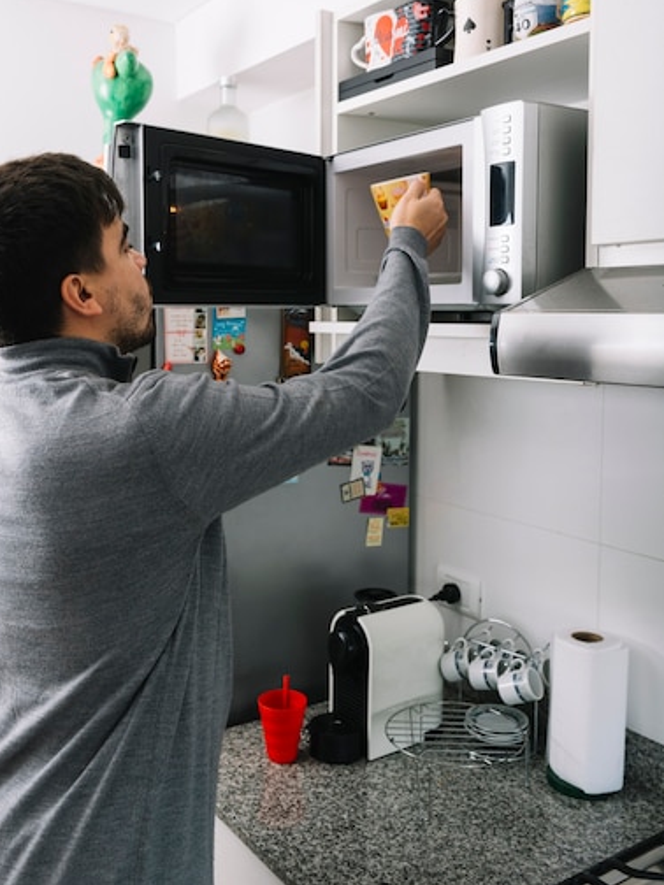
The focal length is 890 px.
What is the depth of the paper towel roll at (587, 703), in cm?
132.0
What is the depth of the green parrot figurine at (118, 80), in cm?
196.4
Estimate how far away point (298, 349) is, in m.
1.685
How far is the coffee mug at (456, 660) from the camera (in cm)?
155.6
